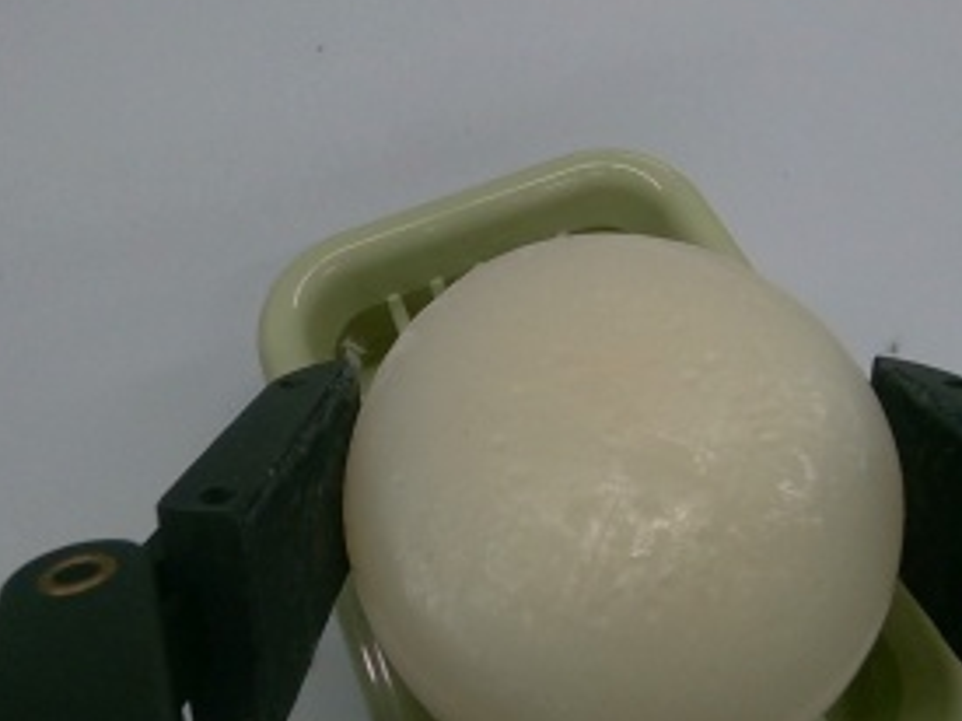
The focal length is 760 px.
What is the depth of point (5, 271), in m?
0.173
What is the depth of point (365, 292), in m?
0.141
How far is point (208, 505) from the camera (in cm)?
6.6
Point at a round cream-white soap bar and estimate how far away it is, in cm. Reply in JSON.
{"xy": [627, 481], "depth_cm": 7.4}
